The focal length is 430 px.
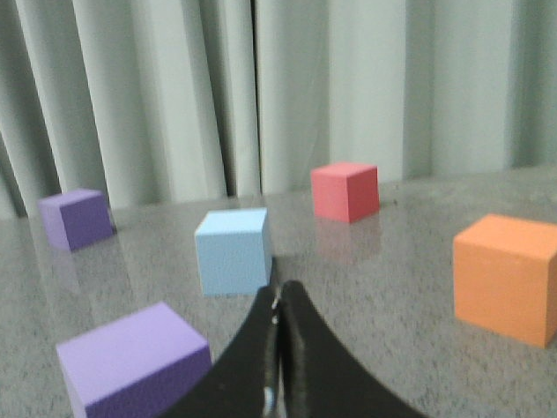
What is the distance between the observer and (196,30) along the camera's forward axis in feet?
2.127

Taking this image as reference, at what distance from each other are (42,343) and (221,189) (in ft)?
1.342

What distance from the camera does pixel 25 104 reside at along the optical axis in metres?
0.708

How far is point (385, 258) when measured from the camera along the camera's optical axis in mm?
432

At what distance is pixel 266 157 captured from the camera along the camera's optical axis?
0.701m

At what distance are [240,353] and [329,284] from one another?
12.65 inches

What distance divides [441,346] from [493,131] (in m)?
0.505

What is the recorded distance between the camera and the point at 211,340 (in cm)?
33.1

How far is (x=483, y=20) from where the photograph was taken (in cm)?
64.6

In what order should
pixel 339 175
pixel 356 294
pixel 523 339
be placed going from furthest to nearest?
pixel 339 175 > pixel 356 294 > pixel 523 339

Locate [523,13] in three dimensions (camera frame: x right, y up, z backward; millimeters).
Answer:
(358, 286, -635)

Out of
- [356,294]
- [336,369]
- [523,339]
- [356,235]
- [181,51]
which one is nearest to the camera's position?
[336,369]

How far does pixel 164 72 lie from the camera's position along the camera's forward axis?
0.673 m

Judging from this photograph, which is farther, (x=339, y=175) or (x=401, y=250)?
(x=339, y=175)

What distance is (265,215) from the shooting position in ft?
1.354

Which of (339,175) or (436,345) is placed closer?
(436,345)

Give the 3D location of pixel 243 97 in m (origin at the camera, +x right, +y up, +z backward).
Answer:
(-0.054, 0.174, -0.672)

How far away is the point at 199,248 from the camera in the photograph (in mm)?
383

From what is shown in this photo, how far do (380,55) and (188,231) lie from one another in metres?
0.389

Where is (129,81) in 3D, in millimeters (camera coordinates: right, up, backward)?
(-237, 204, -692)

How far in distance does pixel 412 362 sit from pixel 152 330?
164 millimetres

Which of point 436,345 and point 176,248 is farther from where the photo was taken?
point 176,248

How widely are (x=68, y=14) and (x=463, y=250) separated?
2.231 ft
